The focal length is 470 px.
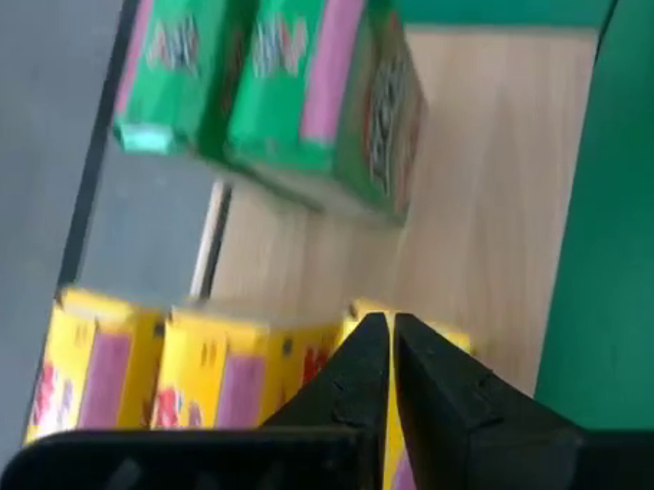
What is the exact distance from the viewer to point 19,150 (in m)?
1.633

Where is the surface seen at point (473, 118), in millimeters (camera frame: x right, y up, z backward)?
(80, 69, -250)

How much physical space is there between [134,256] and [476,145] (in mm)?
1335

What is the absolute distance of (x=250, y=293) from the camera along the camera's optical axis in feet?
0.935

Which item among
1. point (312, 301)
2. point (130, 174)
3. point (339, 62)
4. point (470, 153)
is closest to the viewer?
point (339, 62)

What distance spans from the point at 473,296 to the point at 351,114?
0.424 feet

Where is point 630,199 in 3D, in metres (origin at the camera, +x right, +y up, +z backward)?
(0.173, 0.026, -0.257)

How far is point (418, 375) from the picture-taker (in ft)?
0.256

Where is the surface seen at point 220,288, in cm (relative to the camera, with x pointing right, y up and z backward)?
(-6.6, -2.7, -29.4)

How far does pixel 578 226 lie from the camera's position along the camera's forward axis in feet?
0.867

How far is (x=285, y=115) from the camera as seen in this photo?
0.491ft

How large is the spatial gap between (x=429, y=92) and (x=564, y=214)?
99 millimetres

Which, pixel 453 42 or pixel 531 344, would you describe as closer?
pixel 531 344

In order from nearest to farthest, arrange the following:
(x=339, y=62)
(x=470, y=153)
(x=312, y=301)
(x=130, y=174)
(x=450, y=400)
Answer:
1. (x=450, y=400)
2. (x=339, y=62)
3. (x=470, y=153)
4. (x=312, y=301)
5. (x=130, y=174)

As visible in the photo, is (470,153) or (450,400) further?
(470,153)

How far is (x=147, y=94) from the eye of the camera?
0.169 meters

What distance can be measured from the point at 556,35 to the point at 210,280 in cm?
24.7

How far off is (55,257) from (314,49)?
1.622 m

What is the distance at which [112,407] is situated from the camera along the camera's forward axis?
162 mm

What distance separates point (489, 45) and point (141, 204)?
133.5 cm

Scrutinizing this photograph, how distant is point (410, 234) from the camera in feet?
0.838

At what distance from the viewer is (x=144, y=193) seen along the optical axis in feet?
4.674

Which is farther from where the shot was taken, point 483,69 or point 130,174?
point 130,174
